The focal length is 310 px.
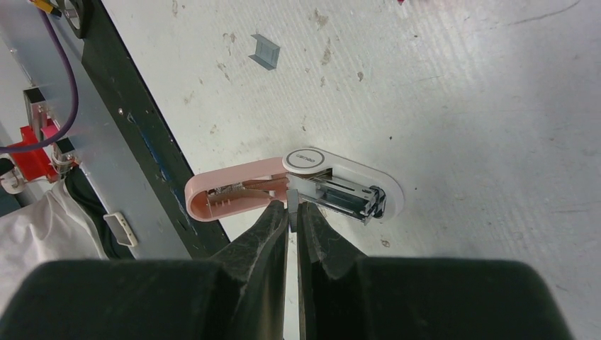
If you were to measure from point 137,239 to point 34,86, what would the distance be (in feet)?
1.37

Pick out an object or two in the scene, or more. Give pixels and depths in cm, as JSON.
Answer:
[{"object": "short grey staple strip", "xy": [291, 198], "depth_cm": 15.1}, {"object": "small pink-and-white stapler", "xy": [332, 190], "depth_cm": 16.0}]

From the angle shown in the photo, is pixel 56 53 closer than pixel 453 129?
No

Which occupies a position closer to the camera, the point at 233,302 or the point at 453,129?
the point at 233,302

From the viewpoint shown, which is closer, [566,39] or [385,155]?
[566,39]

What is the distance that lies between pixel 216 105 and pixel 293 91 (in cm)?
8.3

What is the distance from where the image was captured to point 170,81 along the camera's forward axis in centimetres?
26.5

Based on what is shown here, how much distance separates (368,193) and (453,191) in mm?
38

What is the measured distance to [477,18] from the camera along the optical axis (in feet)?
0.34

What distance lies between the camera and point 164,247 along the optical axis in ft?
1.71

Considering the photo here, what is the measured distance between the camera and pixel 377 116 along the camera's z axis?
0.14 meters

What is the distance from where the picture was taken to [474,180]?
0.13 metres

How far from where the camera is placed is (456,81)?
0.12m

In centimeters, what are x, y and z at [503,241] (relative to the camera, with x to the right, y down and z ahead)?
(8.8, 3.1, 13.0)

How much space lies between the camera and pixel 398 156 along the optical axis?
0.15 meters

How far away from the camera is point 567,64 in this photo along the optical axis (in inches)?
3.67

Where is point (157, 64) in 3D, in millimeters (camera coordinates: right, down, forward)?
(-123, -92, 267)

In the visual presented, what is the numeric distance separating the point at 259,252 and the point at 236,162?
17.3 cm
